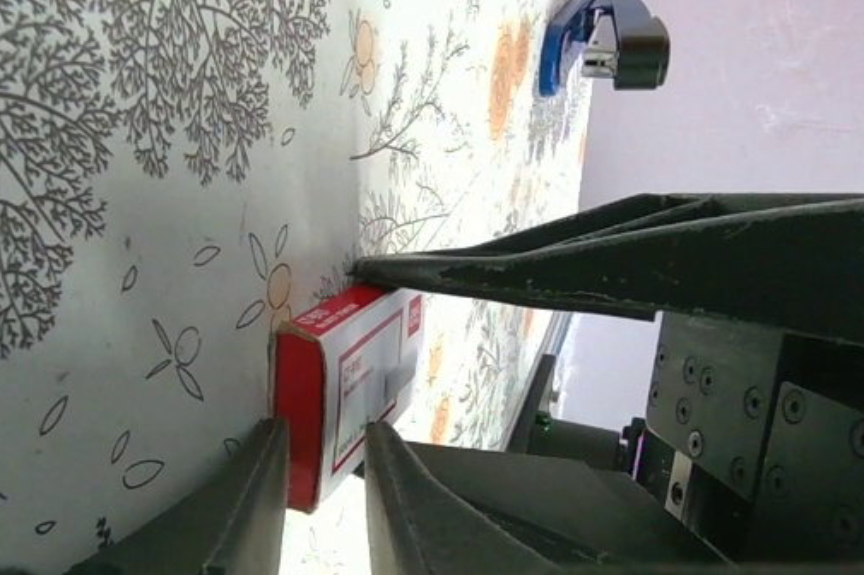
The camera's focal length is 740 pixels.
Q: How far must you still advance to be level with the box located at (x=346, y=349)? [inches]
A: Estimated 0.6 inches.
